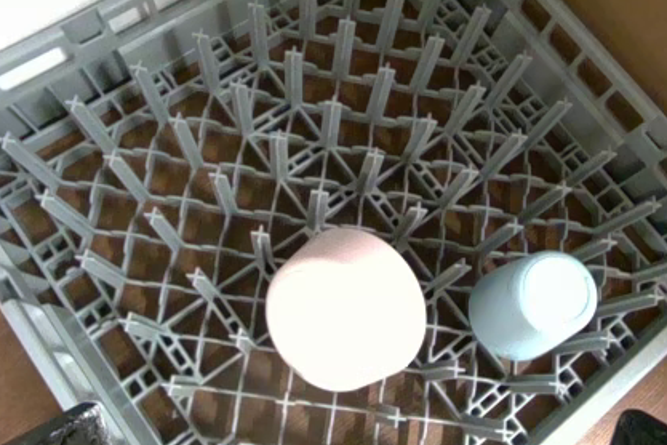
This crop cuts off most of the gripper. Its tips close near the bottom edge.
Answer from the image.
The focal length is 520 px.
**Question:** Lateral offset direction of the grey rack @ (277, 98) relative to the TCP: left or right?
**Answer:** left

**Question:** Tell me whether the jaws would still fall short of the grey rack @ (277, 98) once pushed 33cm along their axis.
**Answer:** yes

